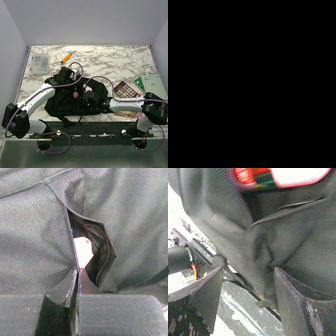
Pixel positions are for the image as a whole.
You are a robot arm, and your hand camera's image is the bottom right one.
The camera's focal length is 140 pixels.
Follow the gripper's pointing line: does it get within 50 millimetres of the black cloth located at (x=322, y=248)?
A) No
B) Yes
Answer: A
